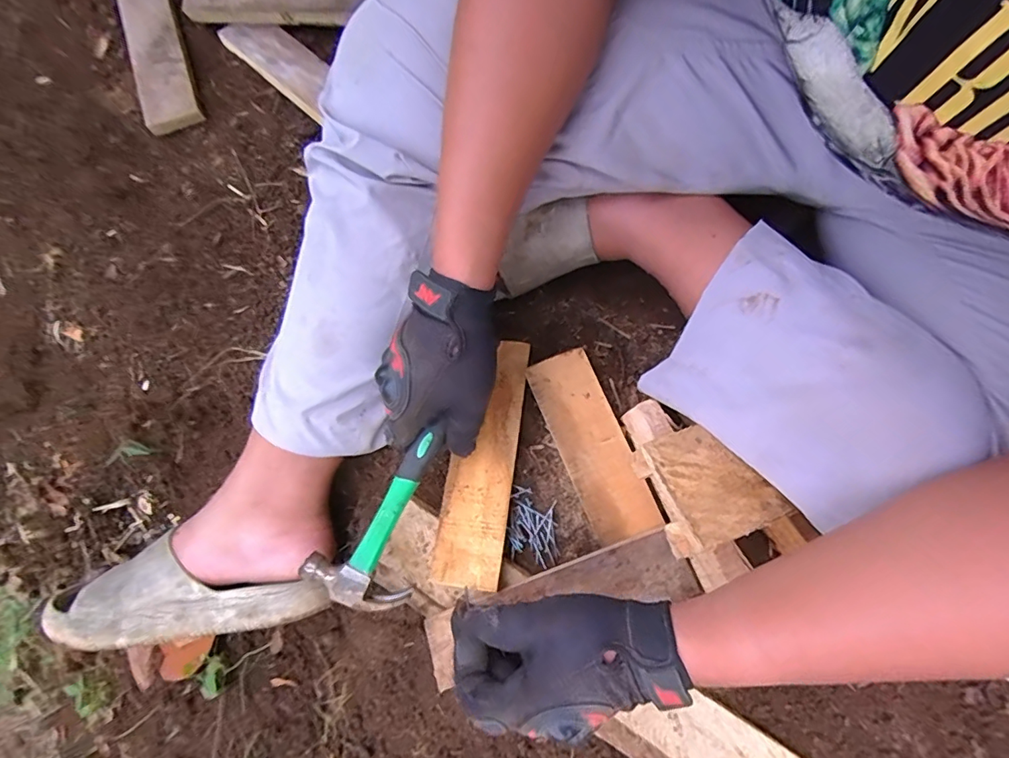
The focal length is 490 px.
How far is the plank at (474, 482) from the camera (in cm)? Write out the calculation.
Endpoints: (504, 341), (468, 590)
True span ≈ 24.4 cm
Span in pixels = sqrt((504 - 468)^2 + (590 - 341)^2) = 252 px
Depth = focal length * true span / span in pixels = 490 * 24.4 / 252 = 47.4 cm
